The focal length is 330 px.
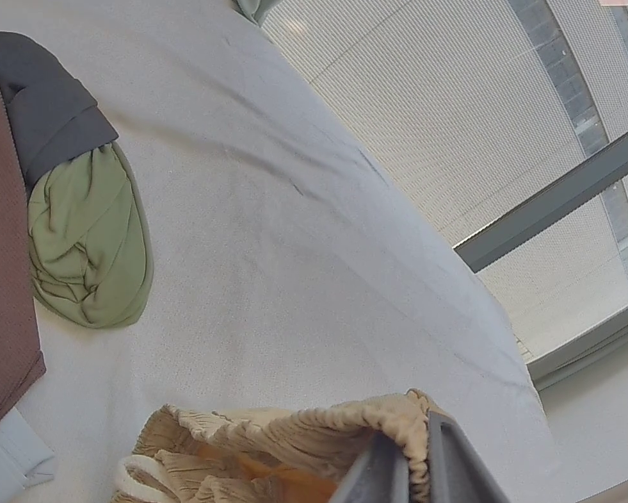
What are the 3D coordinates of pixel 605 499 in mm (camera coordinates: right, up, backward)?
(1536, -1491, -1124)

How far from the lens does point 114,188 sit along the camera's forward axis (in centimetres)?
26.6

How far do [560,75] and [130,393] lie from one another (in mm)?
1499

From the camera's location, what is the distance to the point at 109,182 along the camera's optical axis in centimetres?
26.2

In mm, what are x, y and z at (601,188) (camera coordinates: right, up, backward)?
(1188, 275, -1032)

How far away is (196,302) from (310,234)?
247 millimetres

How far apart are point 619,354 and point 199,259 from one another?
85.37 inches

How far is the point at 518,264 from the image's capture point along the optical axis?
1365 mm

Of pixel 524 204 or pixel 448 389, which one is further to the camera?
pixel 524 204

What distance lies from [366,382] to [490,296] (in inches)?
46.24

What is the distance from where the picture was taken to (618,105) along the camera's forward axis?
0.937m

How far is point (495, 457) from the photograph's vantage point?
1.706ft

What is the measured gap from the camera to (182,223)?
0.344 meters

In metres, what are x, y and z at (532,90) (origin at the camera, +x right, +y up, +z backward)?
(0.808, 0.639, -1.001)

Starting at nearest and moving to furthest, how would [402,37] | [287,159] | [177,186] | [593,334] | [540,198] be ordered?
[177,186] < [287,159] < [402,37] < [540,198] < [593,334]

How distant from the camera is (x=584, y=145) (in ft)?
3.522

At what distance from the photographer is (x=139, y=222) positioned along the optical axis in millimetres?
285

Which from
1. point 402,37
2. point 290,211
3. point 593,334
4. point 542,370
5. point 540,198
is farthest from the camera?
point 542,370

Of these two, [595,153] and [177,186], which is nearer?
[177,186]

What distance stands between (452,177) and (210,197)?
1.142 meters

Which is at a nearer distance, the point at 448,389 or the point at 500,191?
the point at 448,389

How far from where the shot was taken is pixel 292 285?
42.2 centimetres

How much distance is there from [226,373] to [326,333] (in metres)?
0.158
